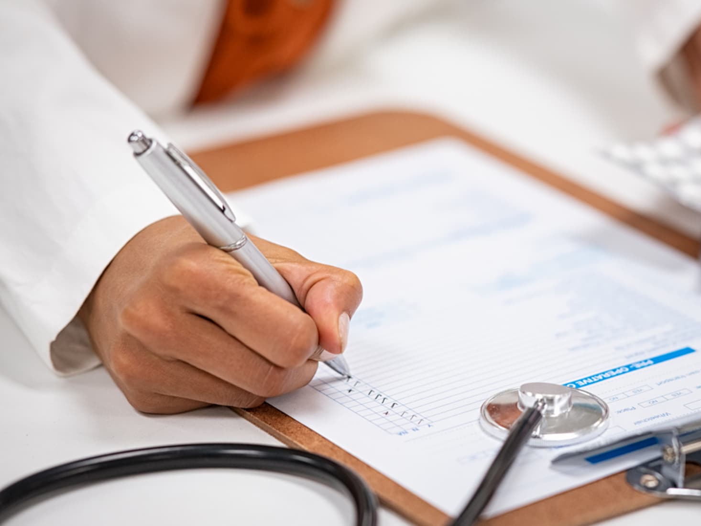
Operator: Which sits in front relative to the camera, the paper form located at (524, 316) or the silver pen?
Robot: silver pen
Operator: need width of the pen clip located at (200, 180)
(Unit: cm)
Robot: 0.5
Operator: how long the silver pen is in cm?
Robot: 11.9
Operator: Quick question, how long is the pen clip located at (200, 180) in cm?
Robot: 3.7
Operator: Tell me the distance from the viewpoint to the pen clip located at (200, 180). (Unit: cm)
Robot: 55.6
Operator: Calculate the distance from the silver pen located at (213, 218) to the paper form located at (524, 316). (Unit: cm)
Robot: 16.7
